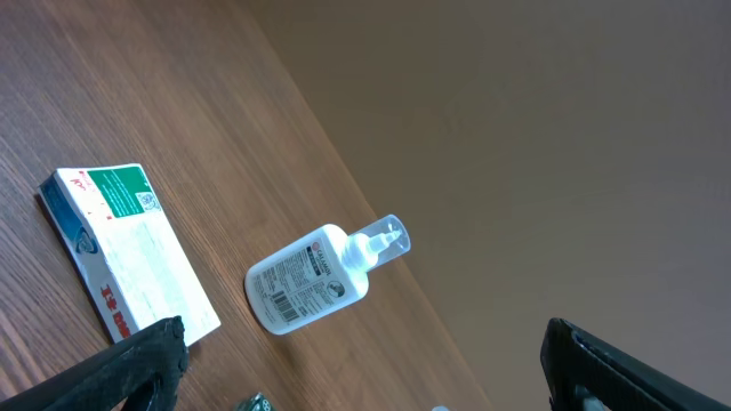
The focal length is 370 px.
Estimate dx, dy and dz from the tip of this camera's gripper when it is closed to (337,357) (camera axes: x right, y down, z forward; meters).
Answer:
(-0.029, 0.118, 0.276)

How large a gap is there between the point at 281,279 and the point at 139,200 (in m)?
0.114

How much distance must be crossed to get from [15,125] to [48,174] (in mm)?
34

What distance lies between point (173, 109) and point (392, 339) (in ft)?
1.209

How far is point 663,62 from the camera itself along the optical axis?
0.478 metres

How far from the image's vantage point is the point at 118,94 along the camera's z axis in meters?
0.294

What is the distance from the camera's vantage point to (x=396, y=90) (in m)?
0.581

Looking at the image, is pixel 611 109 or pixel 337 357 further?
pixel 611 109

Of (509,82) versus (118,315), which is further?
(509,82)

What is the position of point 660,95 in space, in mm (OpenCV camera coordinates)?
(390, -148, 488)

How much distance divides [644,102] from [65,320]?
64.5 cm

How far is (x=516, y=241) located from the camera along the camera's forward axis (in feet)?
1.947

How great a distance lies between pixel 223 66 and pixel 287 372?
0.359 metres

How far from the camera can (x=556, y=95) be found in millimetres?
522

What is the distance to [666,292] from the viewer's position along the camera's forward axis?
21.77 inches

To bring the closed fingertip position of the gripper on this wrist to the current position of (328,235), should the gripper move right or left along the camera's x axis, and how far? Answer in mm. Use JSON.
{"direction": "left", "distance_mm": 28}

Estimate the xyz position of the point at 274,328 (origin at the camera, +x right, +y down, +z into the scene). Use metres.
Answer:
(-0.077, 0.100, 0.305)

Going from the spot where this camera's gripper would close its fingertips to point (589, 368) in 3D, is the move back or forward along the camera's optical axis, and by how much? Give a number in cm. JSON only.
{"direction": "back", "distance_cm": 1.9}

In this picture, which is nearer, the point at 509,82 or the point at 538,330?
the point at 509,82

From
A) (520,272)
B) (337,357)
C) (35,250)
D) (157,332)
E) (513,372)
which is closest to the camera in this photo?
(157,332)

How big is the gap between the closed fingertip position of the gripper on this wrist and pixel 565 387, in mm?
49

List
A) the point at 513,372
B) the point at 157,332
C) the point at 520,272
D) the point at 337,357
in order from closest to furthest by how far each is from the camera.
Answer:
the point at 157,332 → the point at 337,357 → the point at 520,272 → the point at 513,372

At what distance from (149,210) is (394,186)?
17.12 inches

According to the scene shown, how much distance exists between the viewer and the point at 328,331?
1.243ft

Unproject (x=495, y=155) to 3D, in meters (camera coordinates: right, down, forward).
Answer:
(0.195, -0.078, 0.567)

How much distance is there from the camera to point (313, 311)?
0.289 meters

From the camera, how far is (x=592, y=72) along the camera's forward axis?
50.2cm
